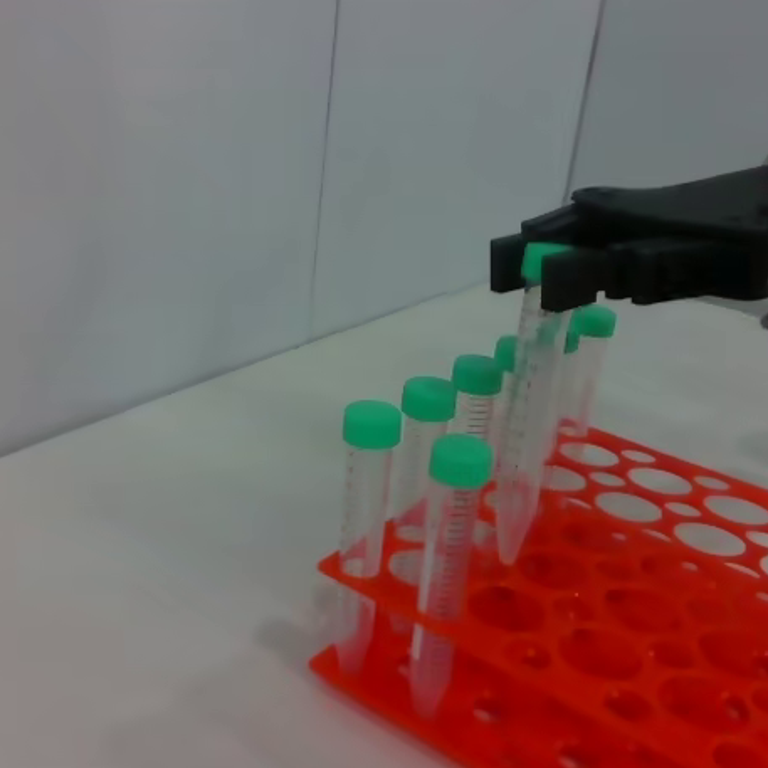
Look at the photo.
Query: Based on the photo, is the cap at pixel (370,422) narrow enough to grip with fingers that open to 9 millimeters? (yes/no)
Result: no
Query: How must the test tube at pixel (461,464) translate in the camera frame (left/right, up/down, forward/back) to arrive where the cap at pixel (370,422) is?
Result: left: 29 millimeters, then up: 13 millimeters, then forward: 20 millimeters
